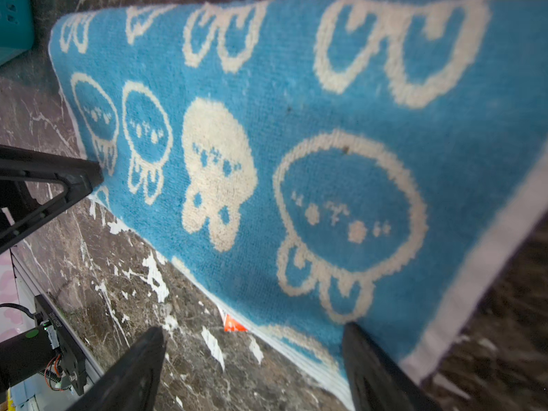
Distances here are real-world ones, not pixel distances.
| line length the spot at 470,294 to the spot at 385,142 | 4.9 cm |
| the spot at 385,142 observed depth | 7.3 cm |
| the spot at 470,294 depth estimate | 7.4 cm |
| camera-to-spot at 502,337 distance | 7.9 cm |
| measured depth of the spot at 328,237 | 9.0 cm |
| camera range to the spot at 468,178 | 6.7 cm |
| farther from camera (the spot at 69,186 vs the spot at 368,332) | the spot at 69,186 |
